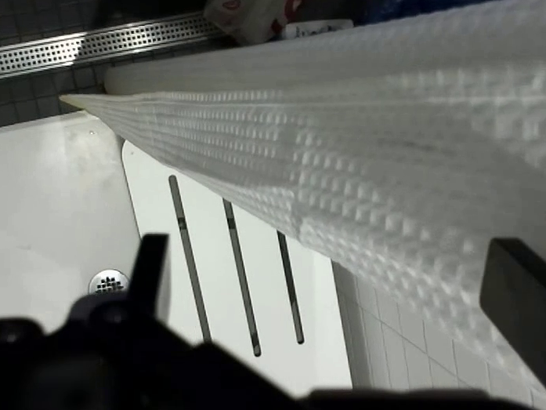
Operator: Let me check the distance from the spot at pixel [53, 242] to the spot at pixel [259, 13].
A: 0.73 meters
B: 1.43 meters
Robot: A
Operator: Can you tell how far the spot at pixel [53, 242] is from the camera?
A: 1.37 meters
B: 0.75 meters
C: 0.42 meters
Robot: A
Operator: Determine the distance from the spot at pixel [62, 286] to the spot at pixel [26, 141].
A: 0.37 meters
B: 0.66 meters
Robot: A
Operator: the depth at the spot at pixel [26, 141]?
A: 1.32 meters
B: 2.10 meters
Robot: A
